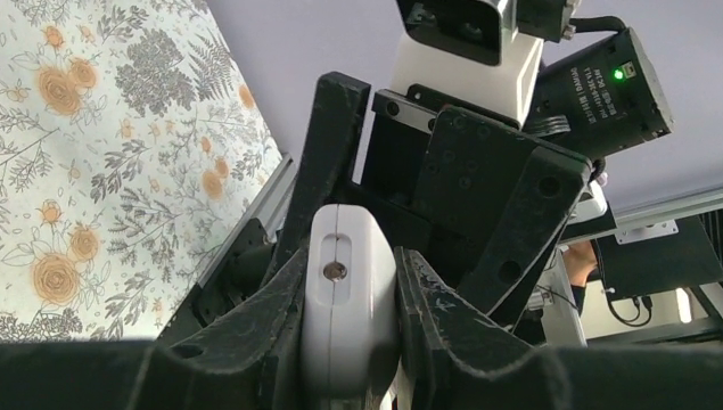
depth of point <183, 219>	55.9 cm.
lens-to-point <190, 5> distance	70.3 cm.
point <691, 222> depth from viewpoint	94.7 cm.
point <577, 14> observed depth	71.3 cm.
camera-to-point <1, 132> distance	38.0 cm.
